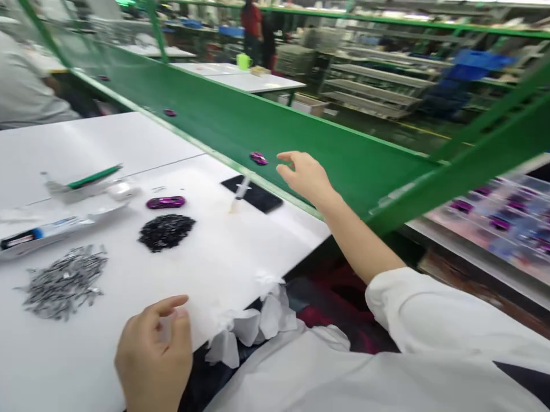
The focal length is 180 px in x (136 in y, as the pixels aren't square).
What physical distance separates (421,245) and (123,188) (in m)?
0.611

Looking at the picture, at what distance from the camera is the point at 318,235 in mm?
367

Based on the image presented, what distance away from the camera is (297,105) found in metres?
1.472

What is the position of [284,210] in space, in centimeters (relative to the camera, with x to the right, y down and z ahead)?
(1.9, 1.4, 39.7)

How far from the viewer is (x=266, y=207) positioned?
38.7 centimetres

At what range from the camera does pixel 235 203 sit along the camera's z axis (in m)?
0.368

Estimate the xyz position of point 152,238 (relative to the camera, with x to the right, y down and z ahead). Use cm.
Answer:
(-20.5, 7.2, 28.1)

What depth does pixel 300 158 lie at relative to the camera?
0.983 ft

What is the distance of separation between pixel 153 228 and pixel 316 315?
383 millimetres

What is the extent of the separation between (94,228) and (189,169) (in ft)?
0.891

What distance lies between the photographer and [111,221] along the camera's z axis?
0.298m

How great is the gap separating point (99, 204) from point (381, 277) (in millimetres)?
510

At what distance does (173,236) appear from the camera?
291 mm

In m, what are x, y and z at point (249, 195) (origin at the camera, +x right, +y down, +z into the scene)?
(-0.059, -0.031, 0.407)

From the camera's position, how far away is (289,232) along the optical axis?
0.350m

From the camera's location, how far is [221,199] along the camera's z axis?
38.3cm
